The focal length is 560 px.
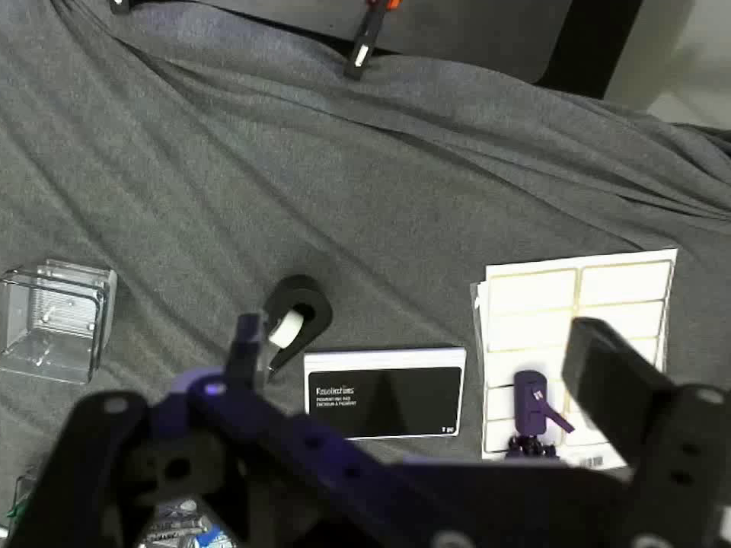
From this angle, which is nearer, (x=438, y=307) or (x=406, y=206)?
(x=406, y=206)

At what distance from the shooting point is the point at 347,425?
71.1 cm

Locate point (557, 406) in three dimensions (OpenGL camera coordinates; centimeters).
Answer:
(24.5, -17.0, -74.0)

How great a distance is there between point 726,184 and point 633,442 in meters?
0.612

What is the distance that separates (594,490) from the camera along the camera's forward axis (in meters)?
0.093

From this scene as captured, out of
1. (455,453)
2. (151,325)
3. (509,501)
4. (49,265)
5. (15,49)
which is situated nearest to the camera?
(509,501)

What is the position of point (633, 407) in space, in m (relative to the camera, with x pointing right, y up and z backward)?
(0.061, -0.031, -0.134)

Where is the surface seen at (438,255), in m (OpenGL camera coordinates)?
(0.082, 0.021, -0.651)

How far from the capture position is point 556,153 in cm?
61.5

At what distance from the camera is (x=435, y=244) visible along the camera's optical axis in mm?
646

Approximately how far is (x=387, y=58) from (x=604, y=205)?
290mm

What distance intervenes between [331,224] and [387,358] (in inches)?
7.14

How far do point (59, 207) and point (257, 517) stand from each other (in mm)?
588

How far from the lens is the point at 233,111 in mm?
565

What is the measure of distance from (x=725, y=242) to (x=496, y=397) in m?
0.316

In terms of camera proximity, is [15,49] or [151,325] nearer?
[15,49]

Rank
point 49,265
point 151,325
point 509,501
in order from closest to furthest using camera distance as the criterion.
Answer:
point 509,501
point 49,265
point 151,325

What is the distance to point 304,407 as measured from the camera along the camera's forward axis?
708 mm

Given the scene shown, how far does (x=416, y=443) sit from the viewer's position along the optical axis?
0.743 meters

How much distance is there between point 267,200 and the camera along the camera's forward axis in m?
0.604

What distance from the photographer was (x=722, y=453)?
0.313 feet

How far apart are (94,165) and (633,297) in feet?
2.080

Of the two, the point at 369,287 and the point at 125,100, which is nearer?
the point at 125,100
